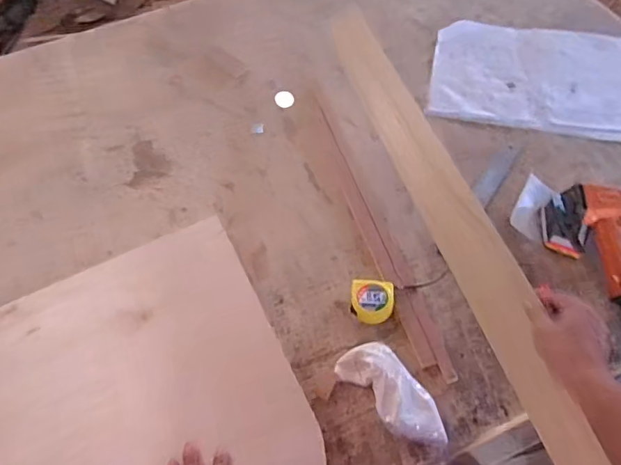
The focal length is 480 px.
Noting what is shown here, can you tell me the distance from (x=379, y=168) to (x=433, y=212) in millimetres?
192

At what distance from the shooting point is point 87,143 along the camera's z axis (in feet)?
3.24

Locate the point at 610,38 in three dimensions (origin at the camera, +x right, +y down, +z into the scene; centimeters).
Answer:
(64.3, -41.5, 103.2)

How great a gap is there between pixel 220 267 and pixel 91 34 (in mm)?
763

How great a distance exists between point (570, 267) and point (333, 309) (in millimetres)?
391

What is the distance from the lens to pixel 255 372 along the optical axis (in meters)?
0.71

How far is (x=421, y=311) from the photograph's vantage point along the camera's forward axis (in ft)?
2.48

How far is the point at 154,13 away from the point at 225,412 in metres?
0.96

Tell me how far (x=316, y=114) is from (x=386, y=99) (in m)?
0.16

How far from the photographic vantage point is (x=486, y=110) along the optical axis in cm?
96.5

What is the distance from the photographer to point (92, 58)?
1.10m

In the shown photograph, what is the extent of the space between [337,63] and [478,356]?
0.67m

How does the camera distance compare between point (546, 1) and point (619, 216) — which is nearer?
point (619, 216)

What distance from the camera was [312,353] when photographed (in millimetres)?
741

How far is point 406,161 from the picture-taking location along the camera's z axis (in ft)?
2.64

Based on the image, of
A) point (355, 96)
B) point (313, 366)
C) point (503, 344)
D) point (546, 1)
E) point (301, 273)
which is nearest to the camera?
point (503, 344)

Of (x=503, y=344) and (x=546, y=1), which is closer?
(x=503, y=344)

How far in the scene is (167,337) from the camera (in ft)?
2.38

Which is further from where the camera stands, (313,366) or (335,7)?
(335,7)

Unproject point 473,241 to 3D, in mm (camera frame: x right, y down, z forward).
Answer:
(231, 12, 684)

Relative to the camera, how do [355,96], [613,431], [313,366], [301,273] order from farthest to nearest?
[355,96]
[301,273]
[313,366]
[613,431]

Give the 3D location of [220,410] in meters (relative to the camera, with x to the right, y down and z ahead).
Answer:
(-0.128, 0.252, 0.682)

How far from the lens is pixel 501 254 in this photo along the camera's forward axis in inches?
26.13
